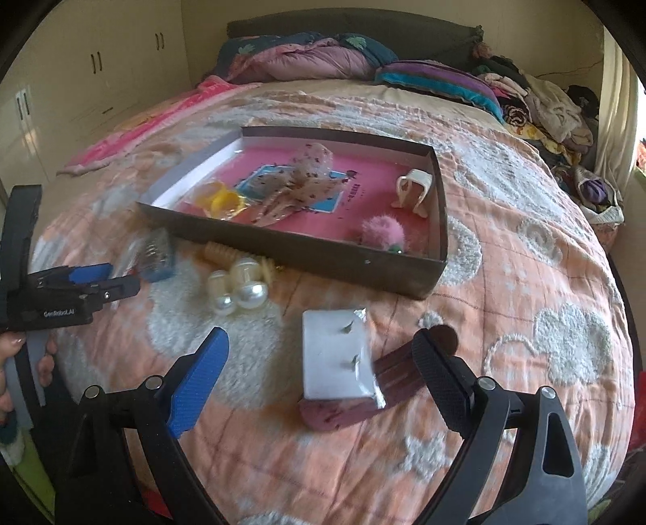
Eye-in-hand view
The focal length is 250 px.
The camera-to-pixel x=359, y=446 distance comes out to 114 mm.
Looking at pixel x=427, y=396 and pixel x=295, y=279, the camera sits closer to pixel x=427, y=396.
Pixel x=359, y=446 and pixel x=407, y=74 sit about 1250 mm from each other.
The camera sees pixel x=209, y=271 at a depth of 199 mm.
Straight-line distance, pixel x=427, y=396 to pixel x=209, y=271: 193 mm.
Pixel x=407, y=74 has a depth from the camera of 821 mm.
